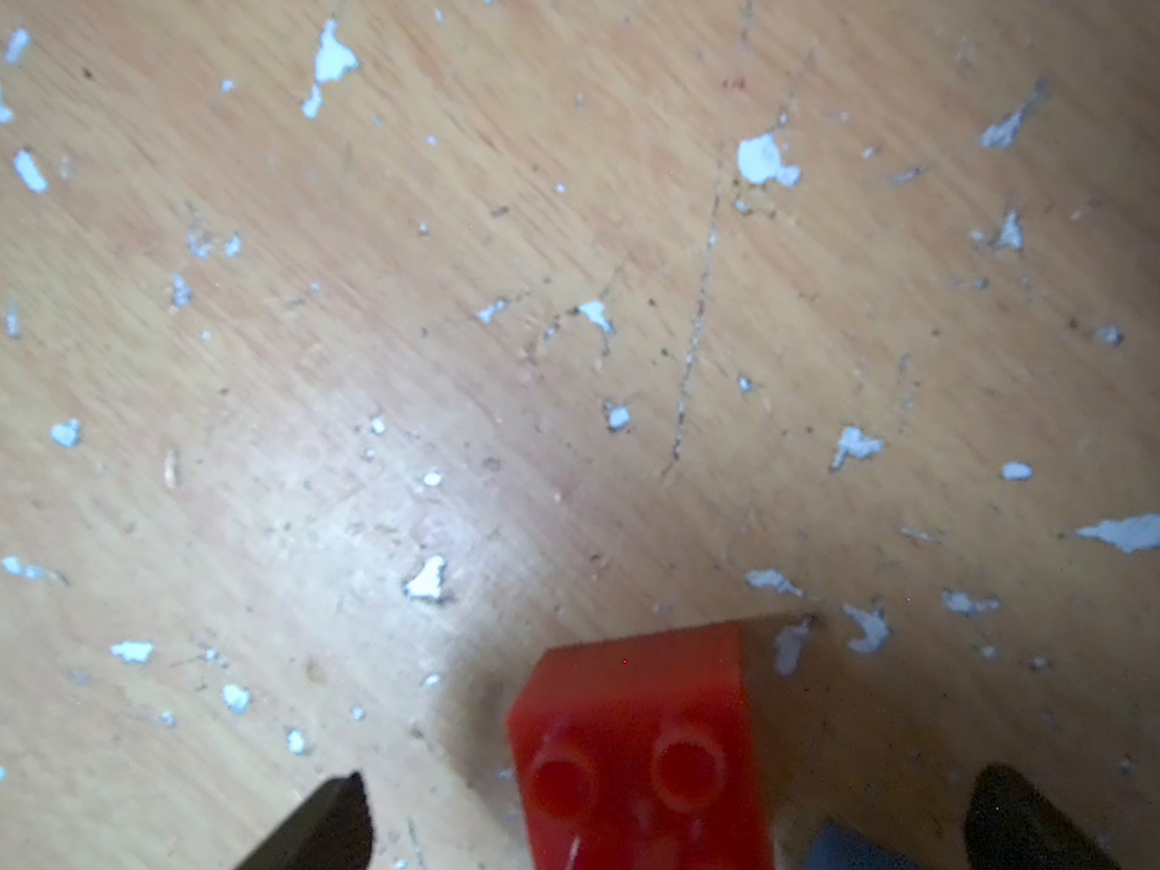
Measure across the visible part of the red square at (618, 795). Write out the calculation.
Real size: about 2.9 cm
Endpoints: (524, 809), (754, 776)
Size in the image = sqrt((754 - 524)^2 + (809 - 776)^2) = 232 px
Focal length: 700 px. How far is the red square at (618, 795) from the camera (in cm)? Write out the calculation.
Depth = focal length * real size / size in the image = 700 * 2.9 / 232 = 8.8 cm
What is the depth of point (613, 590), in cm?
10.9
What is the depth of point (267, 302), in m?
0.112
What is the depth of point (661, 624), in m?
0.109
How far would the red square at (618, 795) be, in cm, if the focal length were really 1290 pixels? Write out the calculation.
Depth = focal length * real size / size in the image = 1290 * 2.9 / 232 = 16.1 cm
